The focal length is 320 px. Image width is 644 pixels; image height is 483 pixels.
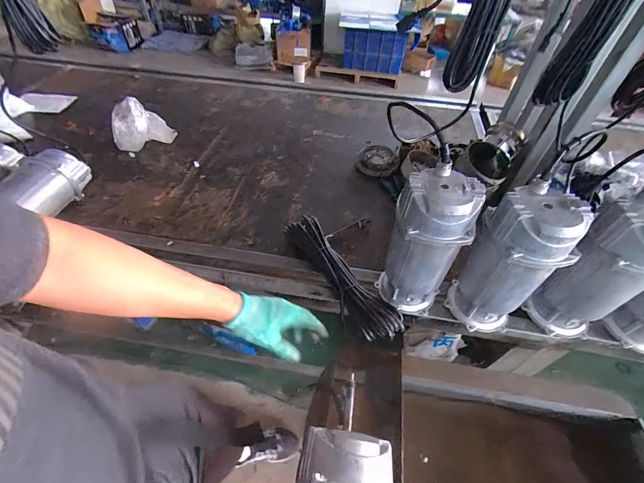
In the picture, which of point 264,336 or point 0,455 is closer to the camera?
point 0,455

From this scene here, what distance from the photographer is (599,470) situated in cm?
57.7

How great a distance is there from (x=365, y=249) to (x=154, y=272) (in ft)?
1.681

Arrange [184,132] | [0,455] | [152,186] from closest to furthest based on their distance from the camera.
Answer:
[0,455]
[152,186]
[184,132]

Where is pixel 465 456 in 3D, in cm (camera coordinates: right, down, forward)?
(28.4, 42.8, 62.7)

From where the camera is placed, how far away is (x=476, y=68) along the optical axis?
64.1cm

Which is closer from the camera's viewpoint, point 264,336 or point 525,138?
point 264,336

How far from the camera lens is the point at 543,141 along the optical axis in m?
0.763

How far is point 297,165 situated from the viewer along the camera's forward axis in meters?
1.054

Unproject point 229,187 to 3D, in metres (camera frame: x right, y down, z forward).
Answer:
(-0.284, -0.167, 0.972)

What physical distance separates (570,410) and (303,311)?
545 mm

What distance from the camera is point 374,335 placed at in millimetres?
636

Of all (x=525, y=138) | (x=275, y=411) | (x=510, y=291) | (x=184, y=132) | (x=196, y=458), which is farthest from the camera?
(x=275, y=411)

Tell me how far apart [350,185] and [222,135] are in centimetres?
52.6

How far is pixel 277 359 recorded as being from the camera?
4.068 feet

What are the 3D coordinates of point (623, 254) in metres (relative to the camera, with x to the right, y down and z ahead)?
(0.472, 0.021, 0.495)

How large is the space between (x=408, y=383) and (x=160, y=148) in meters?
1.043

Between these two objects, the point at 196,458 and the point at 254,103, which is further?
the point at 254,103

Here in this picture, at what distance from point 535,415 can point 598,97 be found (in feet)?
2.340

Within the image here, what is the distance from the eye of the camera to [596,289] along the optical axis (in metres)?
0.551

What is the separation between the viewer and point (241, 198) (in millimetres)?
936

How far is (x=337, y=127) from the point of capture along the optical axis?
3.958 feet

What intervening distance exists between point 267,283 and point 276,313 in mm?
232
